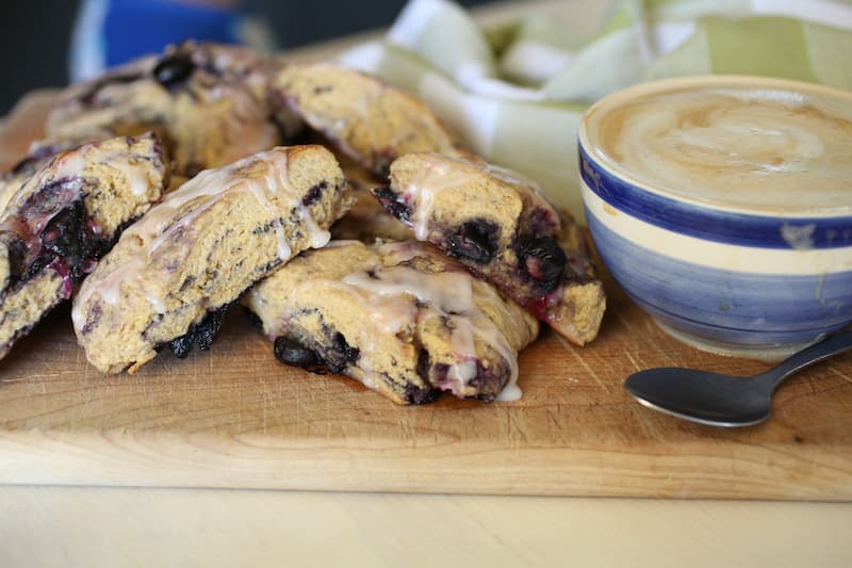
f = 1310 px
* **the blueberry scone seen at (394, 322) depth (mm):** 421
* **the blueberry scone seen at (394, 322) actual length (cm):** 9.2
